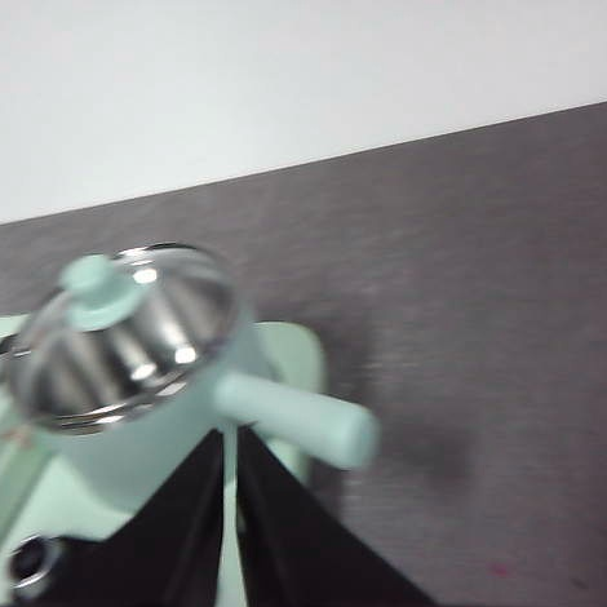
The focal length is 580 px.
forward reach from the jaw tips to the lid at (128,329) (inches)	8.1
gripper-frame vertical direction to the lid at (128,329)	down
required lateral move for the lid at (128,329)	left
